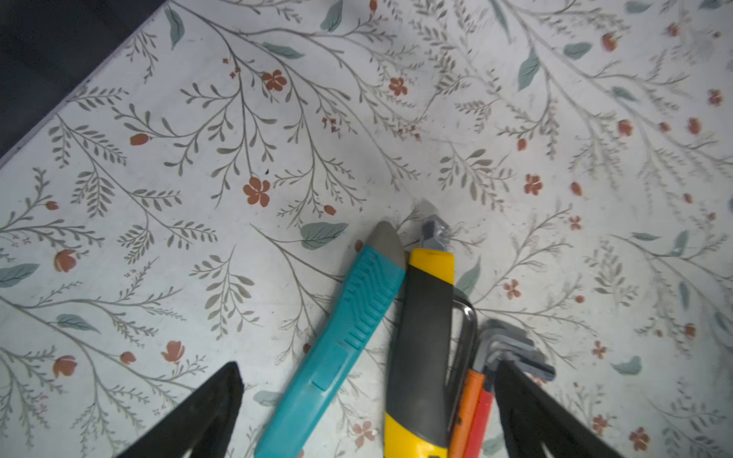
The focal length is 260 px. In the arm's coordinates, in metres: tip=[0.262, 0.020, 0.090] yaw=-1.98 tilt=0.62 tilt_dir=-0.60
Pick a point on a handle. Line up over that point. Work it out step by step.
Handle: pixel (375, 277)
Where the gripper would land: (349, 332)
Gap right in the image ≈ 0.017 m
Gap up in the image ≈ 0.032 m
Image right, in the arm's axes = (cos(yaw), sin(yaw)) = (cos(-1.98), sin(-1.98)) = (-0.398, -0.917)
Image up, in the arm's axes = (-sin(yaw), cos(yaw)) = (0.917, -0.398)
Move = gap right × image right + gap up × image up = 0.017 × (-0.398, -0.917) + 0.032 × (0.917, -0.398) = (0.023, -0.028) m
Goal = tip + move = (0.262, 0.020) + (0.023, -0.028) = (0.285, -0.008) m
Length of the move = √(0.023² + (-0.028)²) = 0.036 m
Lined up before moving (within 0.02 m)? 0.036 ≥ 0.02, so no
